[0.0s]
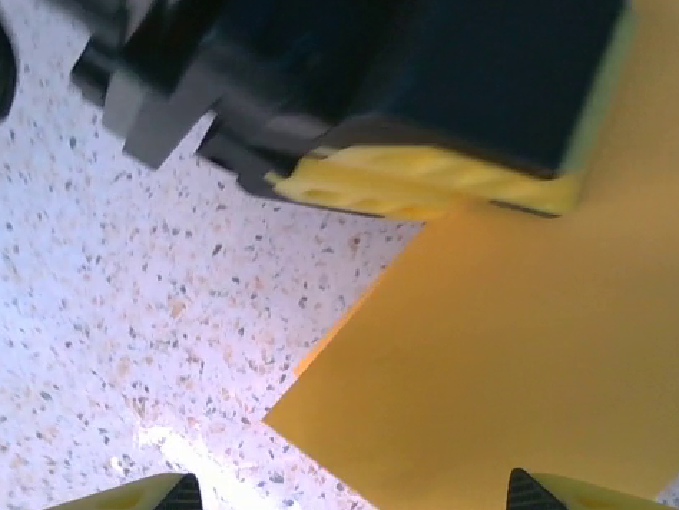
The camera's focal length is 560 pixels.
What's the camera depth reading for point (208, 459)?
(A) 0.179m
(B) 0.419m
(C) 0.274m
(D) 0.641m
A
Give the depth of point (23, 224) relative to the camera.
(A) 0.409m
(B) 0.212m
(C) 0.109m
B
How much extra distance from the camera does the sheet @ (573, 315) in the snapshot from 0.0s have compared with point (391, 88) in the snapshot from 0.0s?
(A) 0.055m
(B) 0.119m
A
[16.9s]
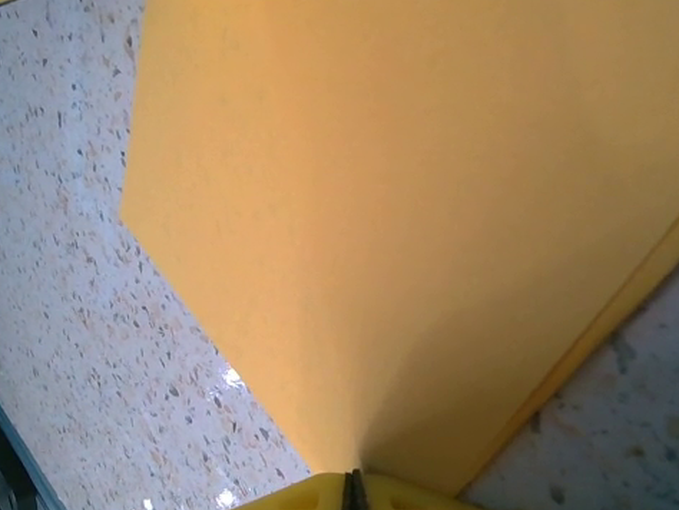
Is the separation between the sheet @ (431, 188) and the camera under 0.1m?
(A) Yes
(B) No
A
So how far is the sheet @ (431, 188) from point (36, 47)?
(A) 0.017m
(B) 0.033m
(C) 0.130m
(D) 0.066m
C
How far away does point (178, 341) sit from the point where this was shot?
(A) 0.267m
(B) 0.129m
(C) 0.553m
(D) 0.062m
B
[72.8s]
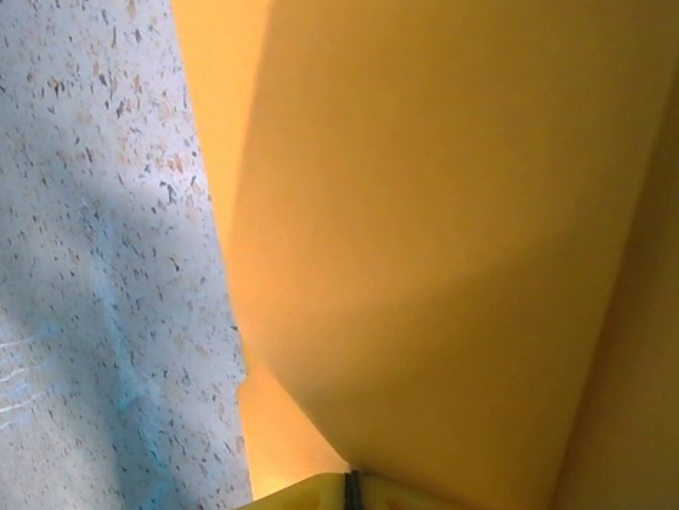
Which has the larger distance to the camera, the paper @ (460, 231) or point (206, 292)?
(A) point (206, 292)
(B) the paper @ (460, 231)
A
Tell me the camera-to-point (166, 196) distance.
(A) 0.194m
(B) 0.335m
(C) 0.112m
C
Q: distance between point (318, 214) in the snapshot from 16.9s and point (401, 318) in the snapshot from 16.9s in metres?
0.021m
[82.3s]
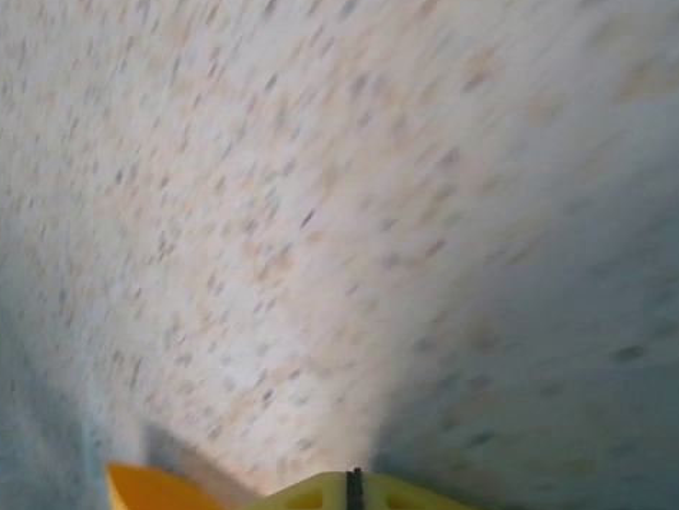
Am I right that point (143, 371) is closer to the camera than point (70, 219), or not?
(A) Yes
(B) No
A
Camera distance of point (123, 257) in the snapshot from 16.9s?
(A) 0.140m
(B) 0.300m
A
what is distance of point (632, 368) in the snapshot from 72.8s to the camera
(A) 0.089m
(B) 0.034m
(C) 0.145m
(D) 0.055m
D
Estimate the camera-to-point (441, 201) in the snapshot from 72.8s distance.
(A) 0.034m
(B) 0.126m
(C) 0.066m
C
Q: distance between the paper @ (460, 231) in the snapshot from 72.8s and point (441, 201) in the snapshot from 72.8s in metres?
0.004m
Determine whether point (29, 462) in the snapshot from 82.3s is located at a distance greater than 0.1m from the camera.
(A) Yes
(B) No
A
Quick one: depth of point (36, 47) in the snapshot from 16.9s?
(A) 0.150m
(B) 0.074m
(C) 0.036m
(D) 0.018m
A
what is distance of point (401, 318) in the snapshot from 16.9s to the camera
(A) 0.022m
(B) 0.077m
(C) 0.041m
B
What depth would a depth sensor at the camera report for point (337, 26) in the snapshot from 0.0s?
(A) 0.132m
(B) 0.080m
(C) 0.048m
B
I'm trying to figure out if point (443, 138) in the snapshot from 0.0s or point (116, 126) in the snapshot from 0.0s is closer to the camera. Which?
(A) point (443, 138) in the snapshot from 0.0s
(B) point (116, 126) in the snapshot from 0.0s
A
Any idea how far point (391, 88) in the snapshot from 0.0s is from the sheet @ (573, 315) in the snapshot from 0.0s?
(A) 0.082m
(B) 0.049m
A
